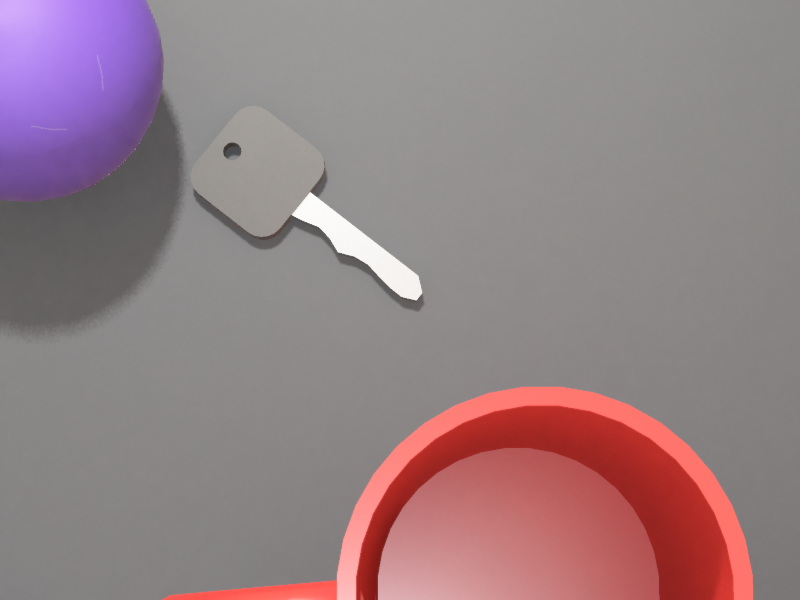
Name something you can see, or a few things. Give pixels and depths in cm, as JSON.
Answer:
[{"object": "key", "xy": [284, 192], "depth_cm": 39.4}]

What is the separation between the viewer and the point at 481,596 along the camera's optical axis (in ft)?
1.245

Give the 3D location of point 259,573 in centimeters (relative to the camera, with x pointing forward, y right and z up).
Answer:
(38.5, -3.0, -5.8)

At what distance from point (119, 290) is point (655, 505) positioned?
0.420ft

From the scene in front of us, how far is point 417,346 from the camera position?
0.392 m

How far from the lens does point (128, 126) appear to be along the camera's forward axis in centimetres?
36.4

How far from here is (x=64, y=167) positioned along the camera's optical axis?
360mm

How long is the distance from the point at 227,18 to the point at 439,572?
13.1 cm

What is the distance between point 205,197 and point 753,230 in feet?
0.393

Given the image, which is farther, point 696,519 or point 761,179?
point 761,179

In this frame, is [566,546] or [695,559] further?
[566,546]

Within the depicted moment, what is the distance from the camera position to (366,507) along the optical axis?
0.935 feet

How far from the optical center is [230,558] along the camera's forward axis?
0.386m

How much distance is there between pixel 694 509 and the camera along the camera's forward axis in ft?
0.989

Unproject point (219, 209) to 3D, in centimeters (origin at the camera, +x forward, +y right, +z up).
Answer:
(39.4, -3.9, 2.0)

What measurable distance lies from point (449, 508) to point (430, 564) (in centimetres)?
1.2

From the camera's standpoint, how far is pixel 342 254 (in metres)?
0.394
